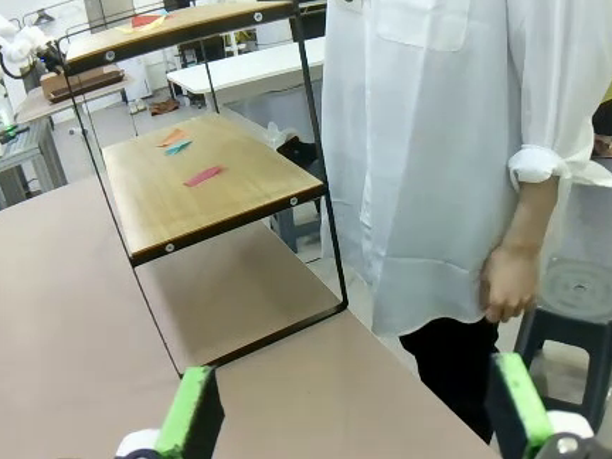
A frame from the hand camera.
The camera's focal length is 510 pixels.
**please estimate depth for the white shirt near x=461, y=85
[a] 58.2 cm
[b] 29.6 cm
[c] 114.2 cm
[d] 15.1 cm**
a

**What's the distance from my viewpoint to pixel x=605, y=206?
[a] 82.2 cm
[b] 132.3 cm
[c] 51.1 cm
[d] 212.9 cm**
d

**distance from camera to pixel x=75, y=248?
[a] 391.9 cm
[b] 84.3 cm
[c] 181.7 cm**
b

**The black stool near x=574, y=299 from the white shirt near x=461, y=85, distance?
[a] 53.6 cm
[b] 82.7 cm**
b

